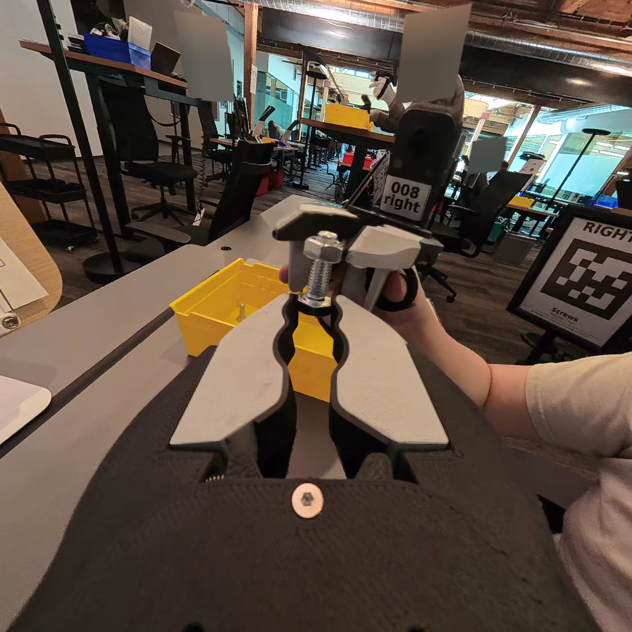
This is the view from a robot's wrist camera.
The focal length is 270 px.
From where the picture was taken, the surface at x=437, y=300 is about 243 centimeters away.
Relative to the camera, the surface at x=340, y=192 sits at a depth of 432 centimeters.
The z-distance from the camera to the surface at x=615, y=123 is 478 centimeters.
